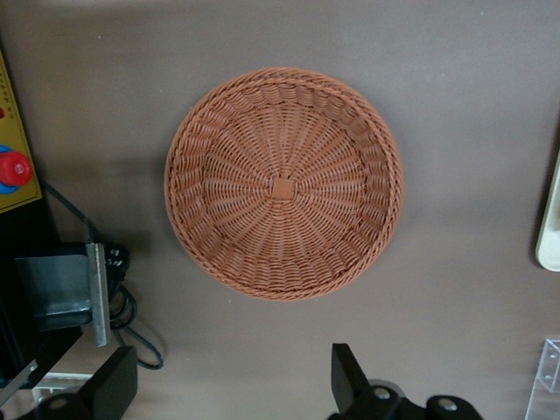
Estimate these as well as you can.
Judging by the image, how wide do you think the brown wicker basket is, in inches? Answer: Around 11.3 inches across.
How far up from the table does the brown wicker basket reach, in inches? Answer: Its top is 2.3 inches up.
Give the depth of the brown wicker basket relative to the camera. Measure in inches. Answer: 17.7 inches from the camera.
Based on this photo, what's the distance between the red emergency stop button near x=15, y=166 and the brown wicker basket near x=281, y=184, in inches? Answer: Around 12.6 inches, point to point.
